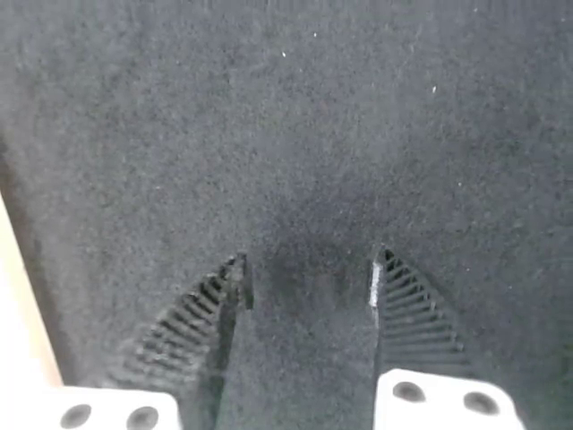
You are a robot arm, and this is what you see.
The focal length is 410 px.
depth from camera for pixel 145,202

That's 13.2 cm.

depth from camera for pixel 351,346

That's 13.6 cm.

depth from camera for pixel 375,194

That's 13.1 cm.

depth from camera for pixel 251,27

That's 12.7 cm.

